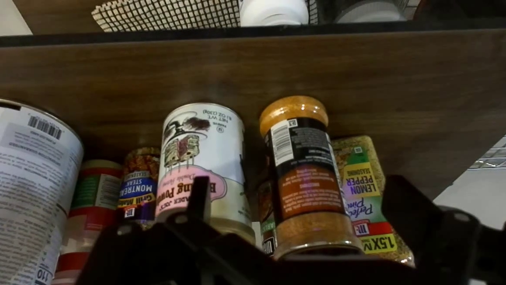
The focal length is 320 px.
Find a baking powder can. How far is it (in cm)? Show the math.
Position in the image: (204, 158)
Edges: (159, 167), (243, 174)
Size in pixels = sqrt((243 - 159)^2 + (174 - 167)^2) = 84 px
Real size: about 6.0 cm
Distance from the camera = focal length * real size / size in pixels = 320 * 6.0 / 84 = 22.9 cm
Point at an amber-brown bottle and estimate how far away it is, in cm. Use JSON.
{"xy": [306, 175], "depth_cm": 20.4}
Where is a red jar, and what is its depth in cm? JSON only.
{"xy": [97, 197], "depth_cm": 27.0}
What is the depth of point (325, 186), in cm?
19.9
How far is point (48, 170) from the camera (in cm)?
22.5
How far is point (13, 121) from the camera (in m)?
0.220
